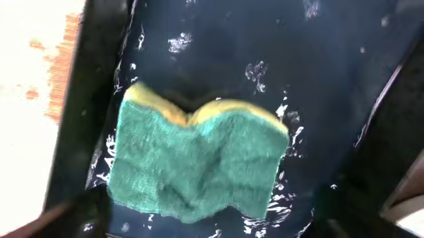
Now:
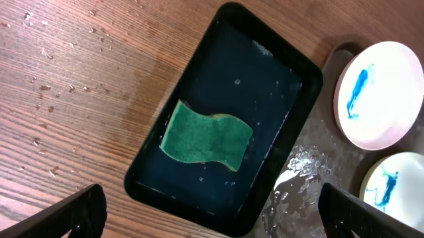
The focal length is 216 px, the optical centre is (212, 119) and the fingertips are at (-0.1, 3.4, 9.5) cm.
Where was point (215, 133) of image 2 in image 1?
[202, 157]
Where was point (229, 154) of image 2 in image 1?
[241, 189]
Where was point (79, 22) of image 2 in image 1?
out of view
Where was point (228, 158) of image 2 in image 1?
[240, 197]
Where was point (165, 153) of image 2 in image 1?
[115, 198]
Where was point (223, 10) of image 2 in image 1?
out of view
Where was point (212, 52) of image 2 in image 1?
out of view
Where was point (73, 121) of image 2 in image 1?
out of view
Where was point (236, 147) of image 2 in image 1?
[253, 175]
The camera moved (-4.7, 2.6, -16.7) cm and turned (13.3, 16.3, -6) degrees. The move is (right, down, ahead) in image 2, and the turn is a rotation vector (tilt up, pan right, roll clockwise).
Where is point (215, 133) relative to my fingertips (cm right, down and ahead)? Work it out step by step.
Same point in image 1: (202, 157)
Lens distortion: small
Without the rotation = (202, 157) rotated by (-13.3, -16.3, 6) degrees = (127, 211)
Parallax in x = 127 − 215 = -88 px
Pixels from centre = 127 − 212 = -85 px
Depth = (focal length × move right − pixels from centre × move ahead) / parallax = (216 × (-4.7) − (-85) × (-16.7)) / (-88) = (-1015.2 − 1419.5) / (-88) = -2434.7 / (-88) = 27.7 cm
Right of the camera = (x − centre x) × depth / focal length = (215 − 212) × 27.7 / 216 = 0.4 cm
Down from the camera = (y − centre y) × depth / focal length = (133 − 119) × 27.7 / 216 = 1.8 cm
Offset = (right, down, depth) − fingertips = (0.4, 1.8, 27.7) − (-0.1, 3.4, 9.5) = (0.5, -1.6, 18.2) cm
Between the fingers? no
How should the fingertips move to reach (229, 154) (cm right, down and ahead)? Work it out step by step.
Same point in image 1: (241, 189)
Lens distortion: small
Without the rotation = (241, 189) rotated by (-13.3, -16.3, 6) degrees = (167, 251)
Parallax in y = 251 − 154 = 97 px
Pixels from centre = 251 − 119 = 132 px
Depth = (focal length × move down − pixels from centre × move ahead) / parallax = (216 × 2.6 − 132 × (-16.7)) / 97 = (561.6 − (-2204.4)) / 97 = 2766 / 97 = 28.5 cm
Right of the camera = (x − centre x) × depth / focal length = (229 − 212) × 28.5 / 216 = 2.2 cm
Down from the camera = (y − centre y) × depth / focal length = (154 − 119) × 28.5 / 216 = 4.6 cm
Offset = (right, down, depth) − fingertips = (2.2, 4.6, 28.5) − (-0.1, 3.4, 9.5) = (2.3, 1.2, 19.0) cm
Between the fingers? no
